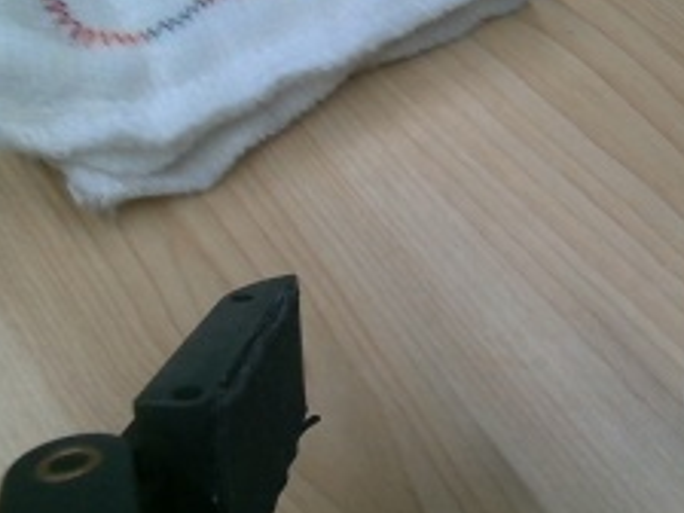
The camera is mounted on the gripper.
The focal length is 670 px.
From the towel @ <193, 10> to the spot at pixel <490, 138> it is 7 centimeters.
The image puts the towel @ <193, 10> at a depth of 16 centimeters.
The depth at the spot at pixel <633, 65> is 18 centimeters.
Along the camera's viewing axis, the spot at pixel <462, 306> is 14 centimeters out.
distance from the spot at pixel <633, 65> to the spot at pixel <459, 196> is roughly 7 centimeters
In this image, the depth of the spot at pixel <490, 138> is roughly 17 centimeters.
